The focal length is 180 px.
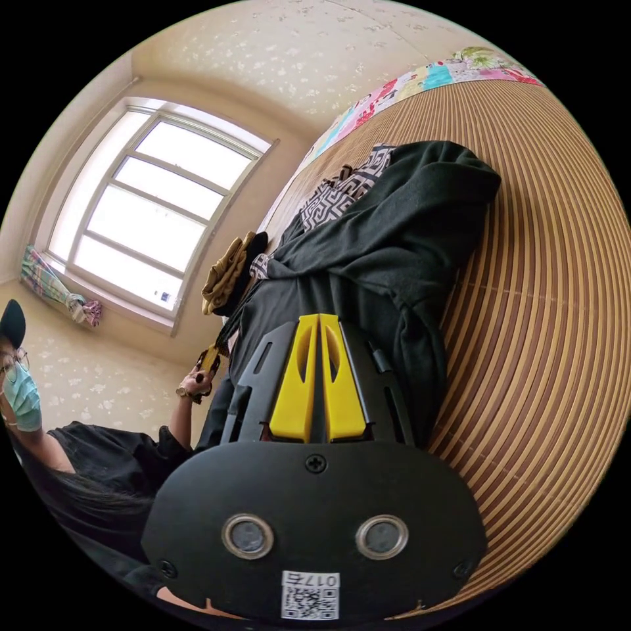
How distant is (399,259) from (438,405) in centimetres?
11.9

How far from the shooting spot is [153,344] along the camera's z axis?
57.17 inches

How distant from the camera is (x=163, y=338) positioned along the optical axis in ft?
4.87

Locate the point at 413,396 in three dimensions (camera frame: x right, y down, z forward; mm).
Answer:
(68, 51, 112)

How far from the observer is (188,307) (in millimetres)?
1521

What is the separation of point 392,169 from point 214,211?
5.933 feet

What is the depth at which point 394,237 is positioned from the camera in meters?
0.15

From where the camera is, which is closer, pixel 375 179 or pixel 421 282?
pixel 421 282

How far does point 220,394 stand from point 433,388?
0.61 m

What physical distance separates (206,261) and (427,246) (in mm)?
1768

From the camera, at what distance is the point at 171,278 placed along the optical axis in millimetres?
1457

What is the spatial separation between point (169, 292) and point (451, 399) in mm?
2087

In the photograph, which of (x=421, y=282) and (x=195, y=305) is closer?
(x=421, y=282)

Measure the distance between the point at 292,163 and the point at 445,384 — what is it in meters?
2.07

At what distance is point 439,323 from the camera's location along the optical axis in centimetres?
12.6

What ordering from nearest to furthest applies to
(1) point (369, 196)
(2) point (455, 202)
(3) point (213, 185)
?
(2) point (455, 202) → (1) point (369, 196) → (3) point (213, 185)

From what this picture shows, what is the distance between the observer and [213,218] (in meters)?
1.42

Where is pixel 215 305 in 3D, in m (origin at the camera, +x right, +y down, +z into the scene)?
(-0.393, -0.069, 0.672)

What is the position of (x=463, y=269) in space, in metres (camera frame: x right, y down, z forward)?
(0.121, -0.044, 0.119)

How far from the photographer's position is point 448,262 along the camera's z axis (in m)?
0.12

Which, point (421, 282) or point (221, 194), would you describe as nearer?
point (421, 282)

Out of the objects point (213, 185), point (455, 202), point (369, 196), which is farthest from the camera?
point (213, 185)

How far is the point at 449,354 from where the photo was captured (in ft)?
0.37
